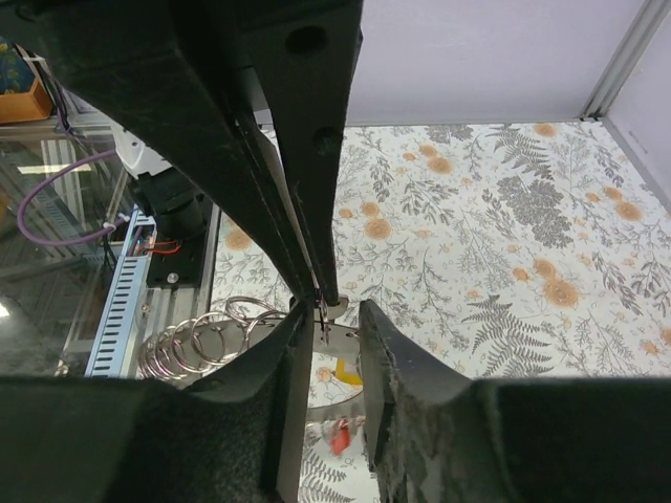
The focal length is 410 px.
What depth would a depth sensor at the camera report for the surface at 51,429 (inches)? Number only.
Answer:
1.3
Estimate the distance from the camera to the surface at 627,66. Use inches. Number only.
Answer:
29.3
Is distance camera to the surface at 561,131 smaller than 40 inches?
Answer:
yes
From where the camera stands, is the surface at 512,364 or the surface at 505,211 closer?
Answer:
surface at 512,364
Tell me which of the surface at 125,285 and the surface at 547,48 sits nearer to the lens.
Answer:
surface at 125,285
